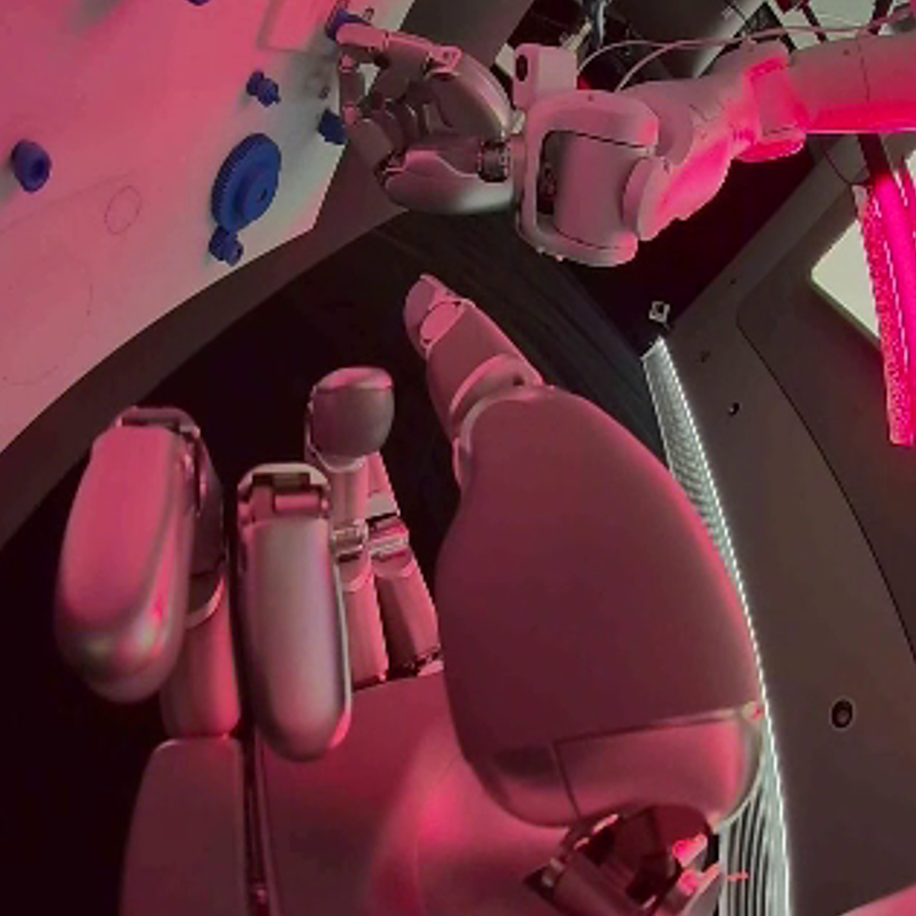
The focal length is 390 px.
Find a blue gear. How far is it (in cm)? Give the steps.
Pixel: (244, 186)
Endpoints: (225, 227), (269, 139)
Size in pixels = √((269 - 225)² + (227 - 139)²) = 98 px
Actual size ≈ 5.7 cm
Distance from the camera = focal length · actual size / size in pixels = 390 · 5.7 / 98 = 22.7 cm
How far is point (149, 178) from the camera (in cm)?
15.3
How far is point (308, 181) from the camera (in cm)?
32.7
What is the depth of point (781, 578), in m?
1.227
